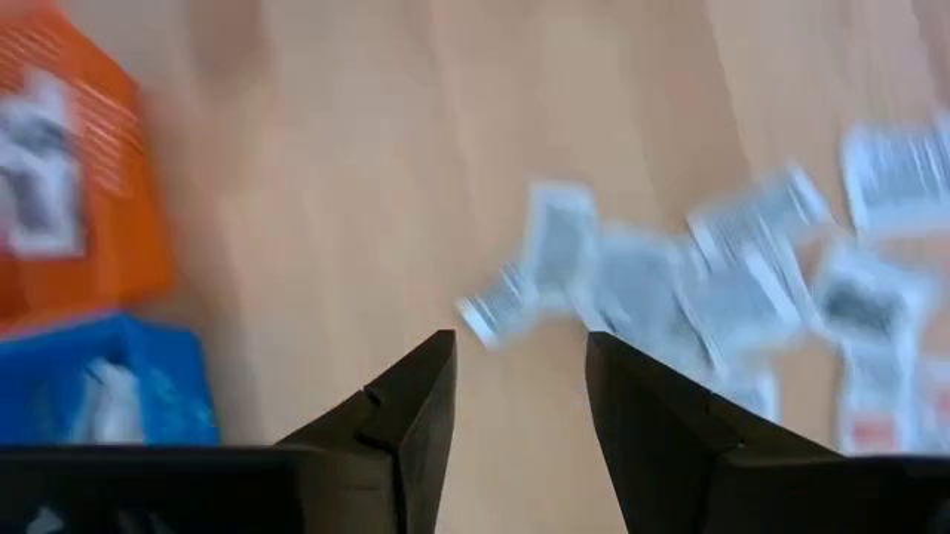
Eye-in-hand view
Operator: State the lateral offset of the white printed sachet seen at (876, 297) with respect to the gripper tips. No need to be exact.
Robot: 173 millimetres to the right, approximately.
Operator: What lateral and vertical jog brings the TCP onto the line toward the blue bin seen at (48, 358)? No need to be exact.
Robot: Roughly 231 millimetres to the left and 69 millimetres down.
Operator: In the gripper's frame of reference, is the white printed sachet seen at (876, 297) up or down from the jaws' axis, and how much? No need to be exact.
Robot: The gripper's vertical error to the white printed sachet seen at (876, 297), expressed in its own frame, is 31 millimetres down.
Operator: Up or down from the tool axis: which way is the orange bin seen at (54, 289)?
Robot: In the gripper frame, pointing straight at the orange bin seen at (54, 289) requires the gripper to move down.
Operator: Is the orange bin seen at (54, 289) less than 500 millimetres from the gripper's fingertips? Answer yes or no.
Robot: Yes.
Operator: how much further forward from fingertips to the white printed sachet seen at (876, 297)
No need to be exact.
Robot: Estimated 107 millimetres.
